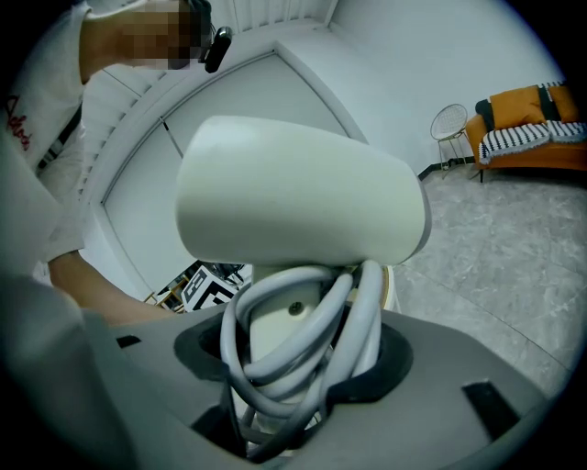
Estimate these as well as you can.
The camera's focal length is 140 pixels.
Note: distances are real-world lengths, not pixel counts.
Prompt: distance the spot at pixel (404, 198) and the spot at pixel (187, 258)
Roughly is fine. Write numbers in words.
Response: One hundred ninety-eight centimetres.

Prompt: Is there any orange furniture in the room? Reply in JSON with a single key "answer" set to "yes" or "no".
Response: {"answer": "yes"}

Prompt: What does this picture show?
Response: A cream hair dryer with its grey cord bundled up is seen close up in front of a gripper, in a room with pale walls and a grey floor.

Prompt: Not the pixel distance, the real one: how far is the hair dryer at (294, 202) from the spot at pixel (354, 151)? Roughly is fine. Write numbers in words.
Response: Five centimetres.

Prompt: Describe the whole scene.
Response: A wide-angle, tilted view shows a pale hair dryer with a looped grey cord right in front of the camera, with grey gripper parts below it. On the right, an orange sofa with cushions and a striped throw stands near a round-backed chair on a grey marbled floor. On the left, part of a person in a white top is visible, with pale walls and large white panels behind.

